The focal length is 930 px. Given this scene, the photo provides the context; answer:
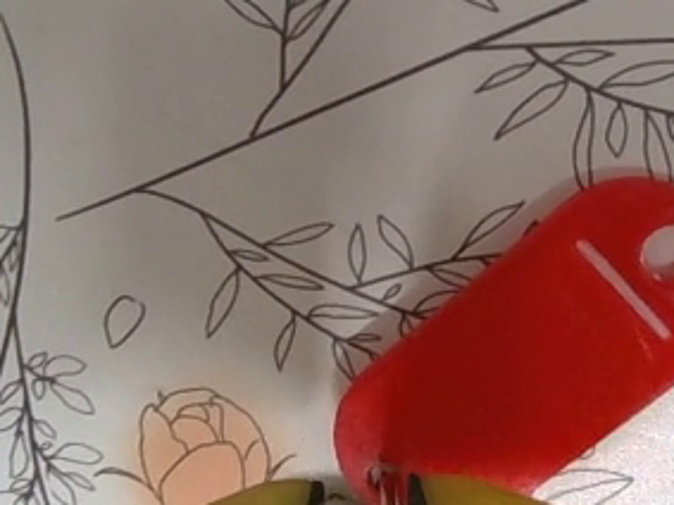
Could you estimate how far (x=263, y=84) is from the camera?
0.309 ft

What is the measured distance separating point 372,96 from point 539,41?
1.7 cm

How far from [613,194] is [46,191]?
60 mm

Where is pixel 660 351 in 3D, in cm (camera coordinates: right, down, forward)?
(3.3, 1.0, 9.6)

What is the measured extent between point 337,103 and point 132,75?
0.022 metres

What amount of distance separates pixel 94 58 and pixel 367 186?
31 mm

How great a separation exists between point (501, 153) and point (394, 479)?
1.55 inches

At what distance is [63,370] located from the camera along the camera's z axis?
11.1 cm

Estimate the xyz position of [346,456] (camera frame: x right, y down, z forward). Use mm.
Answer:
(1, 23, 108)

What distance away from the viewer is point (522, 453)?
0.103m

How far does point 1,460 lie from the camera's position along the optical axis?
117 mm

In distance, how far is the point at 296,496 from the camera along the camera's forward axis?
8.6 centimetres

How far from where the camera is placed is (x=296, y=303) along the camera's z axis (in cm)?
10.3

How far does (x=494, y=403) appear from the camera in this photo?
0.101 metres

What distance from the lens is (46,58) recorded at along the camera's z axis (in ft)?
0.317

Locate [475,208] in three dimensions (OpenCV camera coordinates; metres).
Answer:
(0.014, -0.005, 0.096)

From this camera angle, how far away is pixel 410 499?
9.2 cm

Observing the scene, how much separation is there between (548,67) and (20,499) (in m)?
0.082
